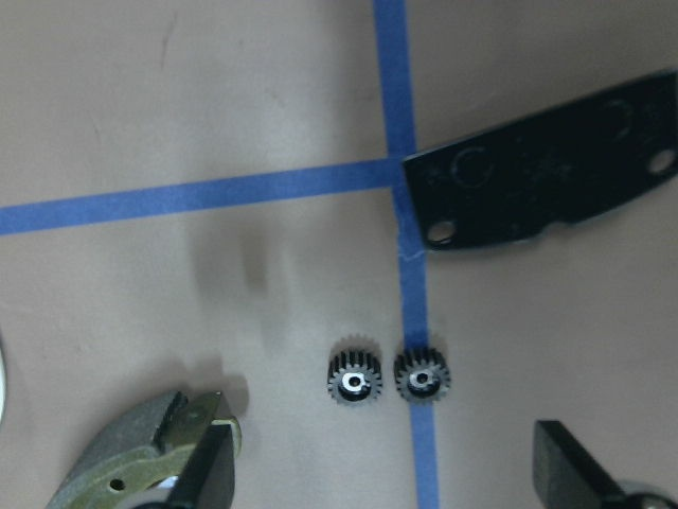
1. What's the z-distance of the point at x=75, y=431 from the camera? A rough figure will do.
21 cm
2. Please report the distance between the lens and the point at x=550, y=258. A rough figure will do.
18 cm
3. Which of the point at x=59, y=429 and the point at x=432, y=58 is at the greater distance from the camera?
the point at x=59, y=429
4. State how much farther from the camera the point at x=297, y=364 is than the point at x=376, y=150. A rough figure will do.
3 cm
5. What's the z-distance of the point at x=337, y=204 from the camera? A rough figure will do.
17 cm
